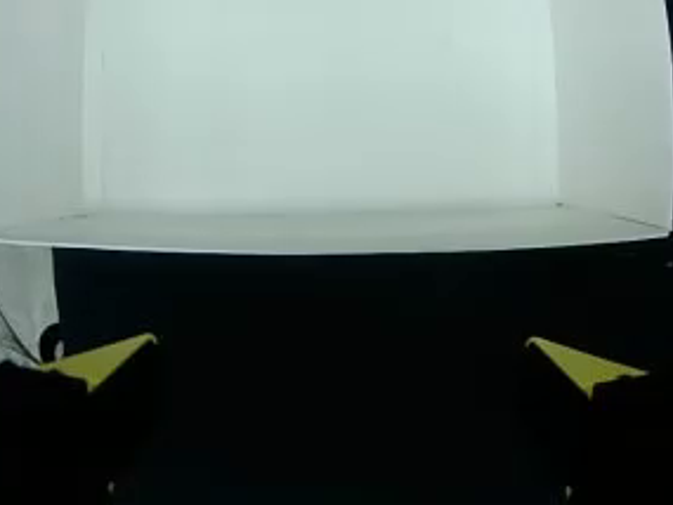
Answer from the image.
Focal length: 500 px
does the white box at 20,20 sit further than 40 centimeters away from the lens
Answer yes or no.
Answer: no
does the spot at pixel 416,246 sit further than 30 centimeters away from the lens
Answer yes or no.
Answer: no
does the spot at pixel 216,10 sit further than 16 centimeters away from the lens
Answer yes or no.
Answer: yes
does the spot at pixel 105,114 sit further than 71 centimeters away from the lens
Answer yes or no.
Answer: no
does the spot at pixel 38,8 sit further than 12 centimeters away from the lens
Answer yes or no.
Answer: yes
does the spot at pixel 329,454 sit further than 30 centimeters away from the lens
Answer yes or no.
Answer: yes
